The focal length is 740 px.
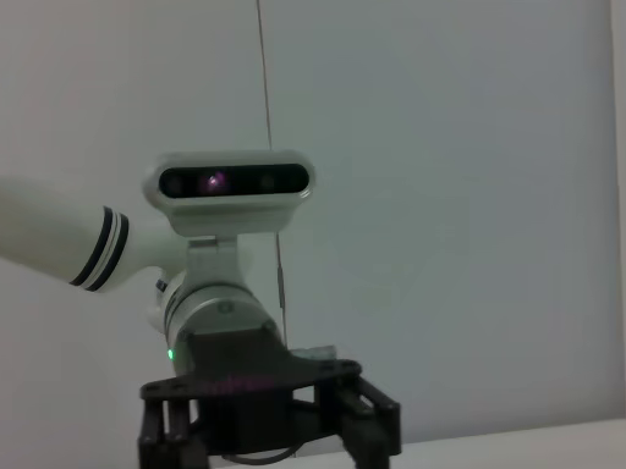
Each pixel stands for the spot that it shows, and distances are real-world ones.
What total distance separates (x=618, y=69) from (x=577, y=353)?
30.9 cm

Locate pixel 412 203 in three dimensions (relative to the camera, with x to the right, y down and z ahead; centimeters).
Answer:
(10.3, -3.2, 76.5)

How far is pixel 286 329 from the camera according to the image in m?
0.753

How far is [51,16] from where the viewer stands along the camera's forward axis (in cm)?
69.1

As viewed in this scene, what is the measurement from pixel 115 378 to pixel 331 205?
0.274 meters

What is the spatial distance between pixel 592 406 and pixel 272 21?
53.9 centimetres

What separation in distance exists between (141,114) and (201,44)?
8.8 centimetres

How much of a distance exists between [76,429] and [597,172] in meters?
0.599

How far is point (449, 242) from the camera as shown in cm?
77.6

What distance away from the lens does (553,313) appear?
0.805m

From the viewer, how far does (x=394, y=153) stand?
0.756m

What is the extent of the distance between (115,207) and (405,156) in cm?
29.3

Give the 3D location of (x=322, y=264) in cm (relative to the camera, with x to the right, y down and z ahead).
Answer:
(0.9, 3.1, 75.3)

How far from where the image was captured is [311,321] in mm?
756

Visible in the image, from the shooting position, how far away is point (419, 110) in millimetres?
756

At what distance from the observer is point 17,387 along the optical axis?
71.7 centimetres

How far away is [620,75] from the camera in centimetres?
78.4

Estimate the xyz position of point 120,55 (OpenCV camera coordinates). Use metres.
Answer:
(-0.181, -0.168, 0.704)
